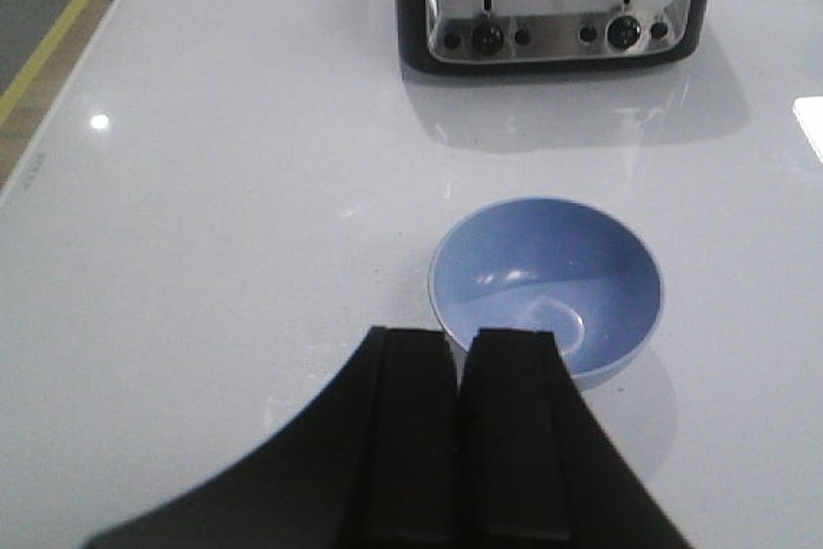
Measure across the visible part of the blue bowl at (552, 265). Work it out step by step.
Physical span: about 13.3 cm
Edges: (436, 252), (658, 314)
Apparent span = sqrt((658 - 436)^2 + (314 - 252)^2) = 230 px
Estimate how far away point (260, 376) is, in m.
0.429
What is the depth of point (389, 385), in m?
0.099
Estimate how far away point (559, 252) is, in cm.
46.3
